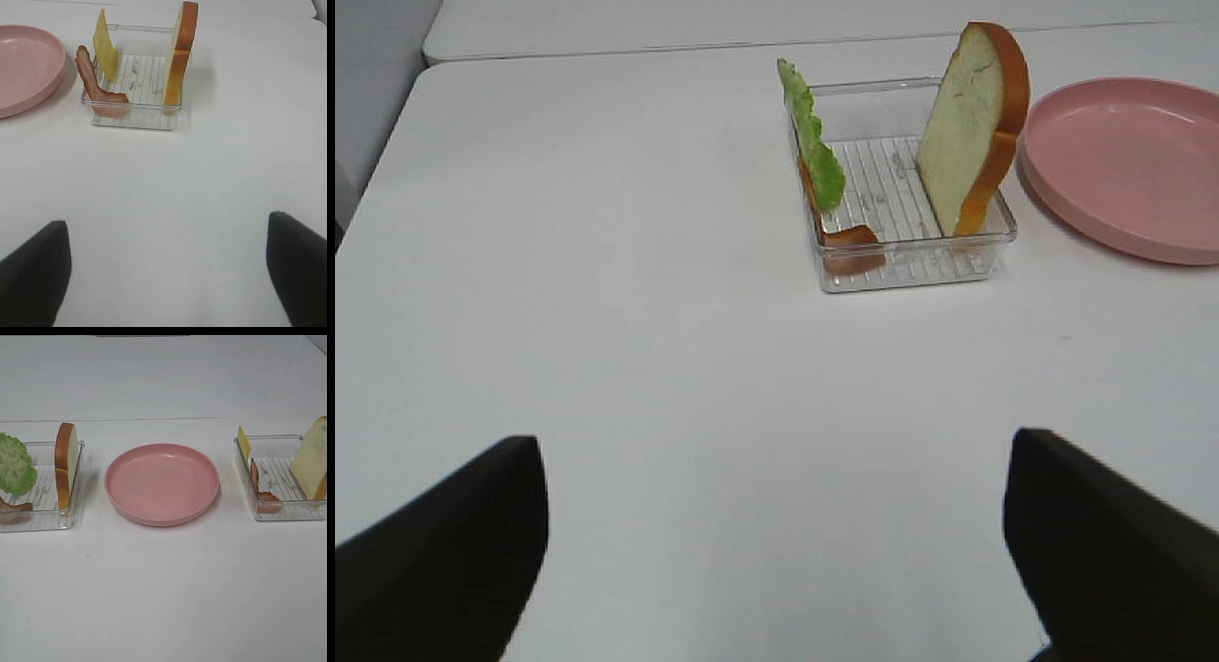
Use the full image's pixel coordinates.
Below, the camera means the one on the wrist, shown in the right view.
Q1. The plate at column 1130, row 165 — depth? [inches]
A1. 21.9 inches, roughly.

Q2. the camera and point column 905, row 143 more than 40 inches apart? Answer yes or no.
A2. no

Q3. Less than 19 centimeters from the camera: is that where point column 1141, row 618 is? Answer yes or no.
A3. yes

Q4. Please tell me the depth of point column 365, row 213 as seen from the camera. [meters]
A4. That's 0.531 meters.

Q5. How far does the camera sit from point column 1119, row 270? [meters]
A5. Close to 0.489 meters.

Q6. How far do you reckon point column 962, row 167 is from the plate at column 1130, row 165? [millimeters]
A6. About 179 millimeters, straight-line.

